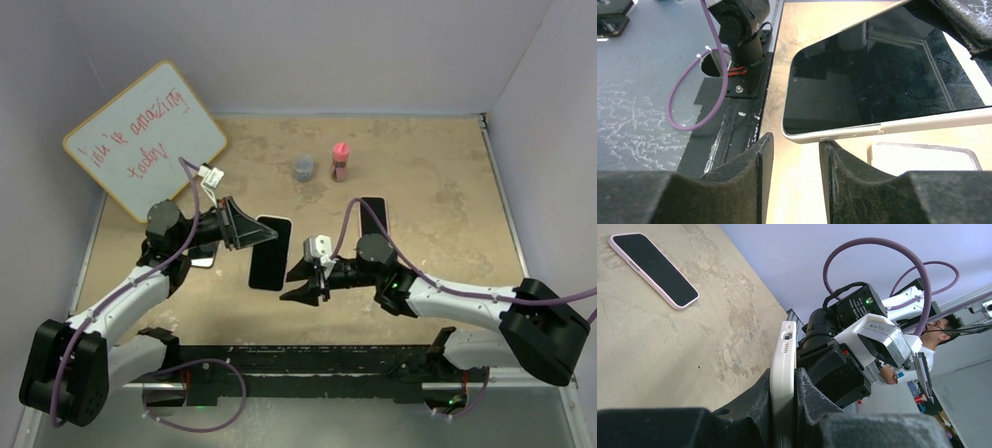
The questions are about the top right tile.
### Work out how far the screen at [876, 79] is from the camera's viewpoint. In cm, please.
That's 10.6 cm.

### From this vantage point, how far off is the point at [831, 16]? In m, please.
Approximately 0.512 m.

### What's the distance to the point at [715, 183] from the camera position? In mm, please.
It's about 49 mm away.

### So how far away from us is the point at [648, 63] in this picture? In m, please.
Estimated at 0.435 m.

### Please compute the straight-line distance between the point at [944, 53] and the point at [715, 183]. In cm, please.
It's about 10.7 cm.

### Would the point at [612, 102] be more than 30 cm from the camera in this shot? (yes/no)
yes

